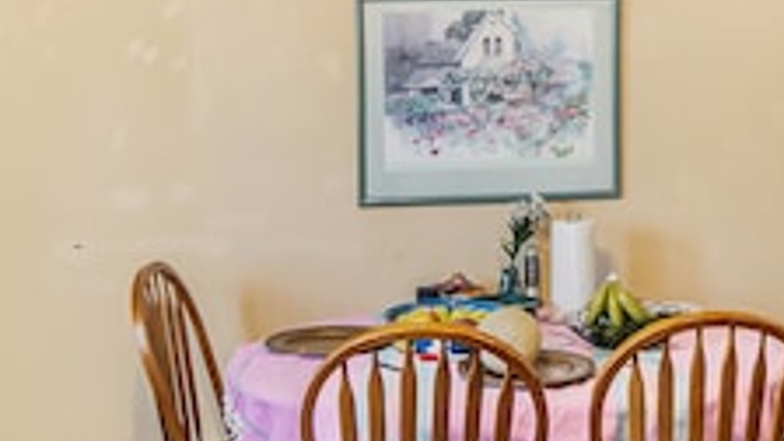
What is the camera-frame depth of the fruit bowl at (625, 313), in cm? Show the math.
Edge pixels: (603, 281), (682, 313)
True size parallel to the image plane ≈ 21.2 cm
Size in the image = sqrt((682 - 603)^2 + (313 - 281)^2) = 85 px
Focal length ≈ 1090 px
Depth = focal length * true size / size in the image = 1090 * 21.2 / 85 = 271.9 cm
